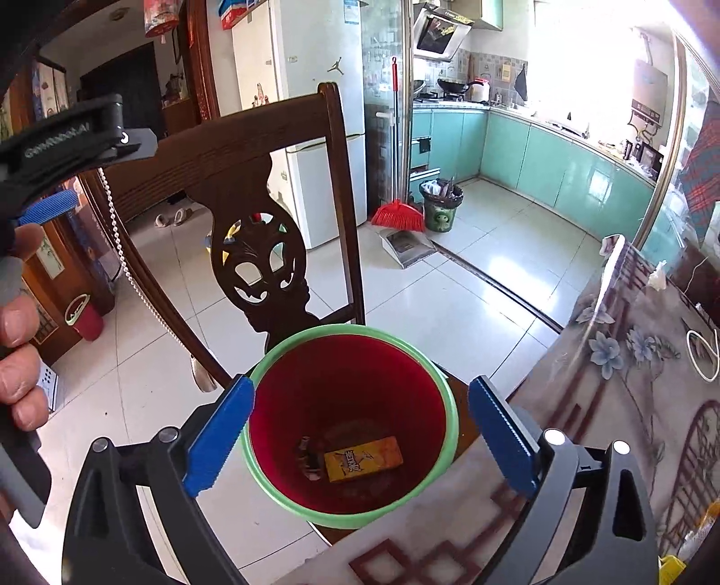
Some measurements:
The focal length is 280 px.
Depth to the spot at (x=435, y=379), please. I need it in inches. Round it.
12 inches or so.
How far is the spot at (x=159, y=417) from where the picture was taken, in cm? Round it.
Around 89 centimeters.
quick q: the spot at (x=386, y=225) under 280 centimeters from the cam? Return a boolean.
True
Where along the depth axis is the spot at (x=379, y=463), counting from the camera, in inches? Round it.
Roughly 16 inches.
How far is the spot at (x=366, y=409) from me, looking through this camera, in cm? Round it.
I'd say 47 centimeters.
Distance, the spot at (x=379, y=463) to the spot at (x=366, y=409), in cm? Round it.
I'd say 10 centimeters.
